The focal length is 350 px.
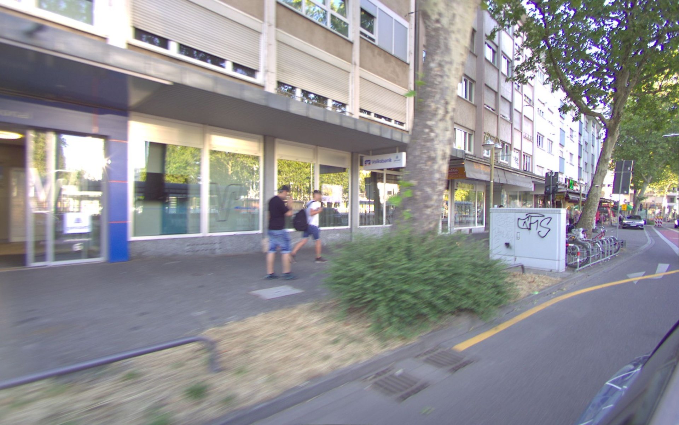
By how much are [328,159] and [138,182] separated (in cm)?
573

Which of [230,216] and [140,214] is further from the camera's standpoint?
[230,216]

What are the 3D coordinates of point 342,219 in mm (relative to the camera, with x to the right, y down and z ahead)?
(256, 387, 12566)

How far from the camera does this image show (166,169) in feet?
26.6

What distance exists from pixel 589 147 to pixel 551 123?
925 inches

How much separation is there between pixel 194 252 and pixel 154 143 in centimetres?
255

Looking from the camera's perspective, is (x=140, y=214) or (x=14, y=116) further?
(x=140, y=214)

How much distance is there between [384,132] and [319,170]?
297 cm

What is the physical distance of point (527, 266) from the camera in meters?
8.89

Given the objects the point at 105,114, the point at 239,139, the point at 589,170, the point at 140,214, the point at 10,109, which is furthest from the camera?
the point at 589,170

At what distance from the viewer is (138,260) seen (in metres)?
7.06

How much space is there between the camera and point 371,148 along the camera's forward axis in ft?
39.2

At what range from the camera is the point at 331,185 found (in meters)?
11.6

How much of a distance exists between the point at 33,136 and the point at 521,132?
28.6 m

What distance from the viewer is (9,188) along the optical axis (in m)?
10.1

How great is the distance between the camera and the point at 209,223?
28.9 ft

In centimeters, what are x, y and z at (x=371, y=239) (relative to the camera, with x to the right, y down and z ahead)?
(45, 37, 435)

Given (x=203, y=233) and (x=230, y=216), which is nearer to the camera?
(x=203, y=233)

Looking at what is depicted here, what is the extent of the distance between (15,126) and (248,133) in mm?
4567

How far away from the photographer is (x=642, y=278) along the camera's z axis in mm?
8017

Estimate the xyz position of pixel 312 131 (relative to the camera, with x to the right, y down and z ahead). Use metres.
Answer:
(-0.59, -1.97, 9.30)

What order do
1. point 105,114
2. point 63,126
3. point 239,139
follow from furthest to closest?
1. point 239,139
2. point 105,114
3. point 63,126

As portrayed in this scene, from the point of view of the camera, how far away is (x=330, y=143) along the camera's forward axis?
36.2 ft
